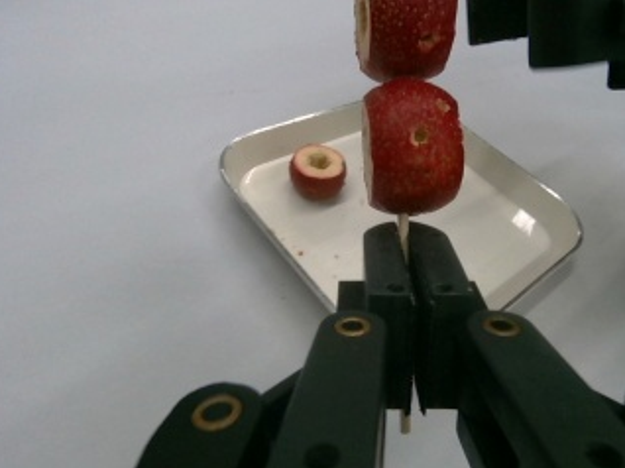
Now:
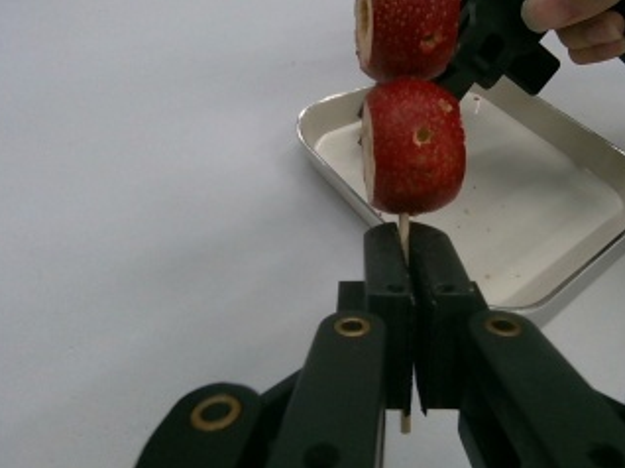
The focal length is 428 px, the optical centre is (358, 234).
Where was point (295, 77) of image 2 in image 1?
[230, 107]
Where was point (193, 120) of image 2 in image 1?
[114, 152]
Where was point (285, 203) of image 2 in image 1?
[203, 242]
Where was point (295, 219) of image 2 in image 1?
[212, 259]
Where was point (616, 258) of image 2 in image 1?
[540, 298]
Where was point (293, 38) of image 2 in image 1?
[233, 66]
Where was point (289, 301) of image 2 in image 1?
[195, 351]
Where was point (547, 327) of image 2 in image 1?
hidden
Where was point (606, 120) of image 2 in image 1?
[541, 155]
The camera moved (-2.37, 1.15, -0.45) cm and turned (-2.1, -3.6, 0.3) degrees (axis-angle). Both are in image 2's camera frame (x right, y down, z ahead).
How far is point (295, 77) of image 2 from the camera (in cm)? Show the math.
In image 1: (230, 107)
Lens distortion: small
Corrected for the turn = (230, 107) rotated by (2.1, 3.6, -0.3) degrees = (257, 93)
Shift in x = 257 − 295 = -38 px
Pixels from centre = 257 − 358 = -101 px
Depth = (focal length × move right − pixels from centre × move ahead) / shift = (428 × (-2.37) − (-101) × (-0.45)) / (-38) = (-1014.36 − 45.45) / (-38) = -1059.81 / (-38) = 27.9 cm
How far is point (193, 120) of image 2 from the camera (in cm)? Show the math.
In image 1: (114, 152)
Lens distortion: small
Corrected for the turn = (114, 152) rotated by (2.1, 3.6, -0.3) degrees = (146, 140)
Shift in x = 146 − 193 = -47 px
Pixels from centre = 146 − 358 = -212 px
Depth = (focal length × move right − pixels from centre × move ahead) / shift = (428 × (-2.37) − (-212) × (-0.45)) / (-47) = (-1014.36 − 95.4) / (-47) = -1109.76 / (-47) = 23.6 cm
